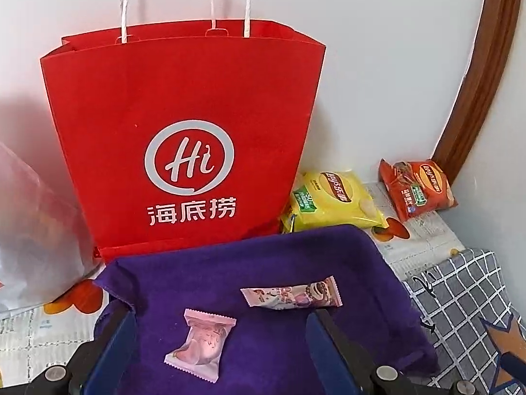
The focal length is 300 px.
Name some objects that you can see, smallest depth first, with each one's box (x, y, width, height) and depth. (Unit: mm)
- pink wrapped snack: [164, 309, 72, 74]; 270 mm
- pink wrapped snack: [241, 276, 101, 34]; 333 mm
- yellow chip bag: [282, 171, 106, 61]; 409 mm
- red chip bag: [379, 159, 78, 63]; 456 mm

